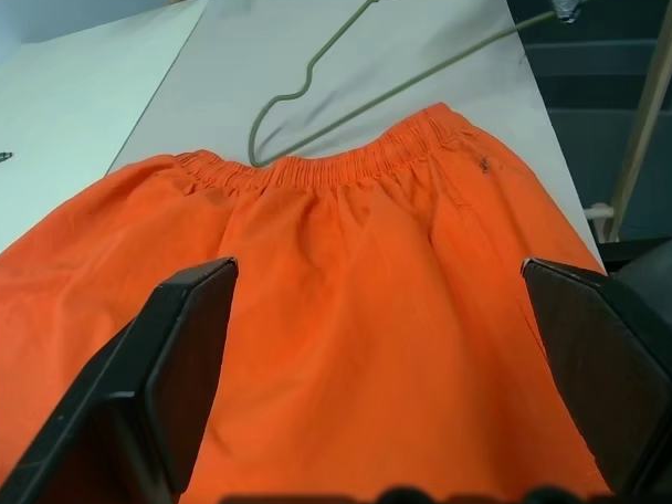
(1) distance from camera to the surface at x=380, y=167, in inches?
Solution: 11.4 in
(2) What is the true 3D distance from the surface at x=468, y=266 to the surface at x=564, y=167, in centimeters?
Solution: 10.2 cm
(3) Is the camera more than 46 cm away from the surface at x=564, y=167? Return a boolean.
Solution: false
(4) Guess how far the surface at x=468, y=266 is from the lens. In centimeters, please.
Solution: 21.7 cm
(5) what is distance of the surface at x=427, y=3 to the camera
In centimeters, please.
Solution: 44.0 cm
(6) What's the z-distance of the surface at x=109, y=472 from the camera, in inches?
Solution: 2.4 in
